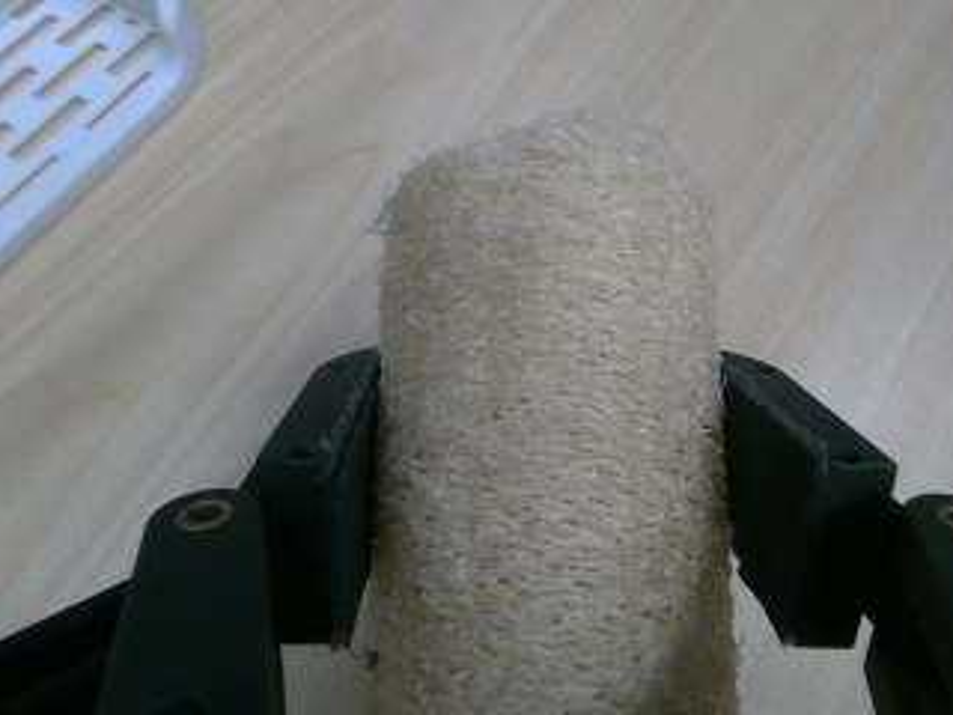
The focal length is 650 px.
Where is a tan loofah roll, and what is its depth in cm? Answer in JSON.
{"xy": [552, 597], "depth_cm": 6.5}
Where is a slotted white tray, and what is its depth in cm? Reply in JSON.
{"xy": [13, 90], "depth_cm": 16.2}
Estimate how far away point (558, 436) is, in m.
0.069
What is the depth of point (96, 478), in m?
0.129
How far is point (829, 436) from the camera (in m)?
0.070
